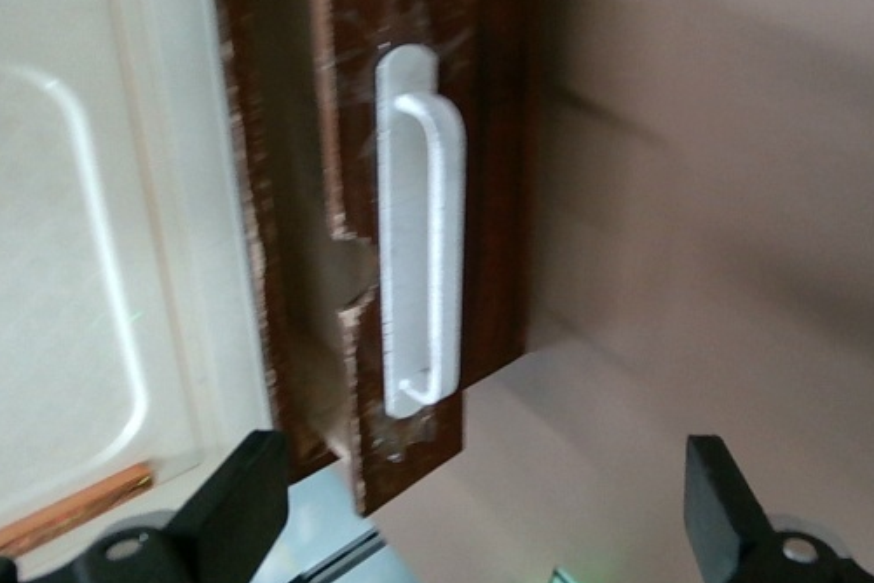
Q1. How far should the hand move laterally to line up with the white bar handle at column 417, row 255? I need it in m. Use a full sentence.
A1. Taken left-right from the claw, the white bar handle at column 417, row 255 is located 0.046 m left.

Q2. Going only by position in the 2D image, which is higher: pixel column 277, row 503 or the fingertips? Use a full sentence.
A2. The fingertips are higher in the 2D image.

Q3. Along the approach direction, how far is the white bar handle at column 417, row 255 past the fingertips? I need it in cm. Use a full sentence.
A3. Measured along the approach axis, the fingertips are short of the white bar handle at column 417, row 255 by 19.0 cm.

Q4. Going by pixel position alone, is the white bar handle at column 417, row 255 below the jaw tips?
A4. No.

